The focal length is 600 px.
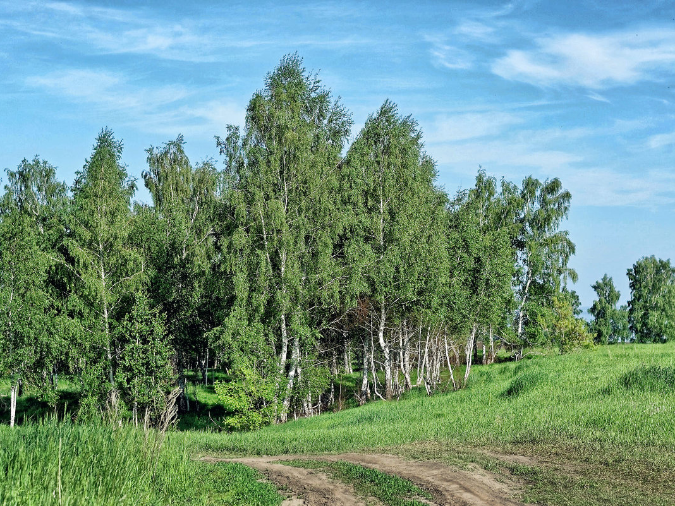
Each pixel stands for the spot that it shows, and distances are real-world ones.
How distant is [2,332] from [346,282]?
63.7 feet

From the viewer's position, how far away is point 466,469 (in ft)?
45.7

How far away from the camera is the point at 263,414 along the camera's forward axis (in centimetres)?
2975

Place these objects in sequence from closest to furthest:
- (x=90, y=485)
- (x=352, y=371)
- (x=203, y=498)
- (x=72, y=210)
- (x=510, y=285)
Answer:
1. (x=90, y=485)
2. (x=203, y=498)
3. (x=72, y=210)
4. (x=510, y=285)
5. (x=352, y=371)

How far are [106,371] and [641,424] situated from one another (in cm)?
2542

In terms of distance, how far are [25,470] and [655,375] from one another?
20920mm

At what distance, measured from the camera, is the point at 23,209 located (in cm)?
4275

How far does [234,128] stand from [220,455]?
19317 mm

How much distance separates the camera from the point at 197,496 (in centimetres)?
1190

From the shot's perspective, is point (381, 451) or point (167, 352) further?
point (167, 352)

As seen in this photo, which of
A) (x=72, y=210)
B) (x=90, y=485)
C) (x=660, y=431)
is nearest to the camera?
(x=90, y=485)

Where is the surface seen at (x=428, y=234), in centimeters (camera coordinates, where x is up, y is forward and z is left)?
(104, 3433, -515)

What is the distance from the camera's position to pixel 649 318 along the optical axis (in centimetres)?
6696

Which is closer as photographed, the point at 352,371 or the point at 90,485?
the point at 90,485

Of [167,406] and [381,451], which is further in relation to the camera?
[381,451]

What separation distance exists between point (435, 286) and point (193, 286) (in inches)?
547

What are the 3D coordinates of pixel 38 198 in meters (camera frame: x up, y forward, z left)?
(3.94, 43.16, 21.43)

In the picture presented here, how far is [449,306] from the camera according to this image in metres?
32.5

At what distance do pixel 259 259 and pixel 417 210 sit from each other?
402 inches

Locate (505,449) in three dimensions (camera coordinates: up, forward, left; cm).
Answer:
(-527, 1621, -450)

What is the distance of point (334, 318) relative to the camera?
124 ft

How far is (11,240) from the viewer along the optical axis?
34079 mm

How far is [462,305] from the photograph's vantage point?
105 ft
